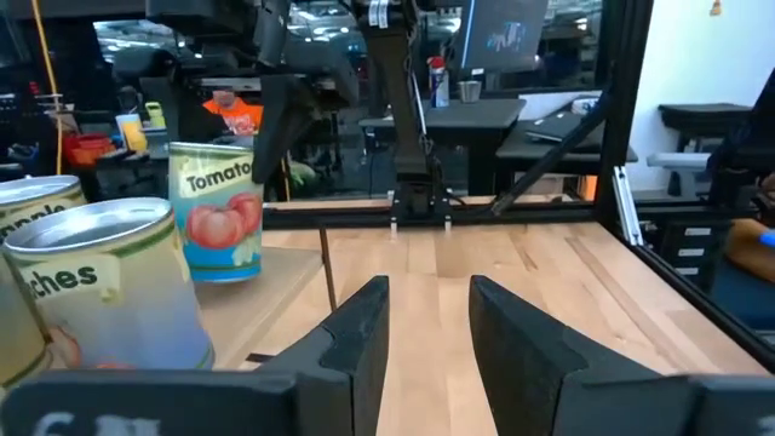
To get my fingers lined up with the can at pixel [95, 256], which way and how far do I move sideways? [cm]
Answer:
Left by 13.8 centimeters
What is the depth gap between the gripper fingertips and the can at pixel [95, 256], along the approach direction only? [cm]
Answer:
Roughly 5.6 centimeters
